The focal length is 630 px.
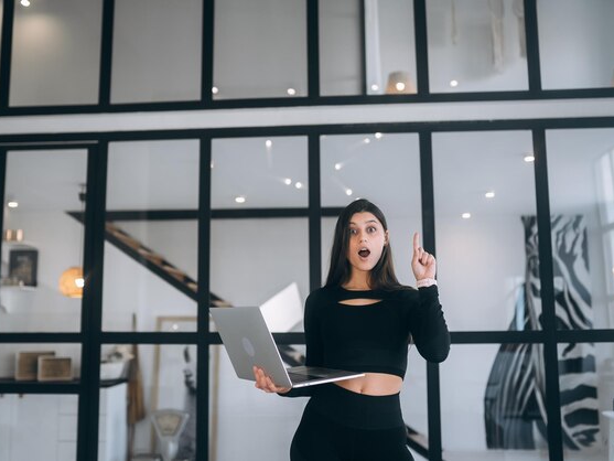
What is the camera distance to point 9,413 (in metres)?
3.29

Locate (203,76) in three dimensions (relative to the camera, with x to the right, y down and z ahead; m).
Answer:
(-0.56, -0.83, 3.40)

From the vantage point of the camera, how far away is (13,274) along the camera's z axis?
336cm

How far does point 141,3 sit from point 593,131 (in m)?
2.52

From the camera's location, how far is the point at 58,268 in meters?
3.35

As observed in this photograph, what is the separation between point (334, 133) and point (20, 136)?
5.67ft

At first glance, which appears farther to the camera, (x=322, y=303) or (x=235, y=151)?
(x=235, y=151)

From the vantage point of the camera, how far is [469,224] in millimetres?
3196

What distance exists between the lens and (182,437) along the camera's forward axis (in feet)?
10.5

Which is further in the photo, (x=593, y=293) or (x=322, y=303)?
(x=593, y=293)

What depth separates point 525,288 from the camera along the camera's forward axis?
3143 mm

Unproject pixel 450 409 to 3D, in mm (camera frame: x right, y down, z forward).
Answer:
(702, 878, 3095)

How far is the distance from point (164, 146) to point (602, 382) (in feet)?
8.26

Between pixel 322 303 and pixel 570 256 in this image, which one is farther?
pixel 570 256

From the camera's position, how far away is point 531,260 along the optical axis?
316cm

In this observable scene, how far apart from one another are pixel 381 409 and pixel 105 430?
5.99 ft

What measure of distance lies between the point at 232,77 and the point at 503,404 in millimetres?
2177

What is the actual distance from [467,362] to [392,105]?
4.43ft

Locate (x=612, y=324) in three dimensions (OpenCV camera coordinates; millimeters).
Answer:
(1490, 460, 3090)

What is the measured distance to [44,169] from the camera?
11.3 feet

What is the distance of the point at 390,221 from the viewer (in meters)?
3.20
